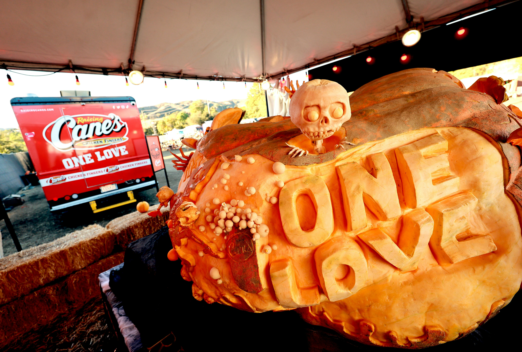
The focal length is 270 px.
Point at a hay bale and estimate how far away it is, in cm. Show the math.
Location: (137, 225)
Edges: (114, 234), (168, 214)
Size in the image = sqrt((168 - 114)^2 + (234 - 214)^2) = 58 px
Actual size: about 72.3 cm
Depth = focal length * actual size / size in the image = 270 * 72.3 / 58 = 336.6 cm
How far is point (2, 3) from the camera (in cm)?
305.0
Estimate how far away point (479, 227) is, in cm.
168.6
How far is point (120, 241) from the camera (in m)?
3.344
